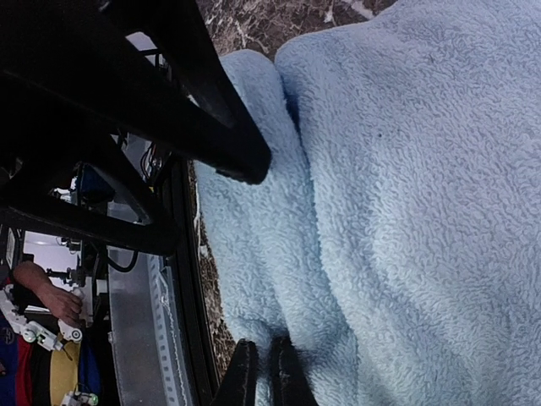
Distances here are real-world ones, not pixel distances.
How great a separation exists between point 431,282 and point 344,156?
0.147 feet

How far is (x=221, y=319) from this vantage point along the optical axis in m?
0.176

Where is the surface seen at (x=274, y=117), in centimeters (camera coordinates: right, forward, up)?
(0.4, 9.6, 2.9)

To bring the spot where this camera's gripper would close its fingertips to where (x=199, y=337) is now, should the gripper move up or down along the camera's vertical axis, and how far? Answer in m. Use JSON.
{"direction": "down", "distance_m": 0.049}

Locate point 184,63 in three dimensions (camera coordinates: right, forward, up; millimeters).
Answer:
(-25, 82, 44)

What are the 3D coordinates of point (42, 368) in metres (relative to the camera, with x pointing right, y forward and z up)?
(-0.630, 0.569, -0.470)

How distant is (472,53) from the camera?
0.062m

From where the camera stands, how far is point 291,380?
6.7cm

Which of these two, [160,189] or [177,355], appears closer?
[177,355]

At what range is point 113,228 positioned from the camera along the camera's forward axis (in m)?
0.097

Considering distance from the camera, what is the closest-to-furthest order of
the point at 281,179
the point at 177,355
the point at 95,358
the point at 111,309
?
the point at 281,179, the point at 177,355, the point at 111,309, the point at 95,358

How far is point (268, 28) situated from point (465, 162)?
0.164 meters

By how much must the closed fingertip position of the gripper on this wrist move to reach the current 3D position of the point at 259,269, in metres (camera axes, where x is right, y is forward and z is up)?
(-0.002, 0.003, 0.030)

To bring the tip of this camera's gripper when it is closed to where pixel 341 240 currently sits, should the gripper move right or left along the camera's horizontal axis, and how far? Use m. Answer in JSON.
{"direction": "right", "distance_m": 0.022}

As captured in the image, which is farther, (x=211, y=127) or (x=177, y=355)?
(x=177, y=355)

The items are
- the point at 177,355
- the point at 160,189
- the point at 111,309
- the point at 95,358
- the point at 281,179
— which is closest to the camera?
the point at 281,179

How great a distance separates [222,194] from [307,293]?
1.84 inches

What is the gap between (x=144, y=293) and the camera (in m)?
0.318

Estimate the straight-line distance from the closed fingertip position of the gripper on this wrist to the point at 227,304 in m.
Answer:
0.021

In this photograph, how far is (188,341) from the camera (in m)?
0.219

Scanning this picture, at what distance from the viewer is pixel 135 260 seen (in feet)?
1.070

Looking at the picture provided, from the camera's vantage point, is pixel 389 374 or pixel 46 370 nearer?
pixel 389 374

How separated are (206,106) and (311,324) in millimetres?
74

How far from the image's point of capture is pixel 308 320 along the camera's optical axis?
8.3 cm

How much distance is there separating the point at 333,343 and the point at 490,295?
1.93 inches

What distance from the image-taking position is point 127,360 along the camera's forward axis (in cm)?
40.8

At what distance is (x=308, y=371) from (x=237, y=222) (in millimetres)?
56
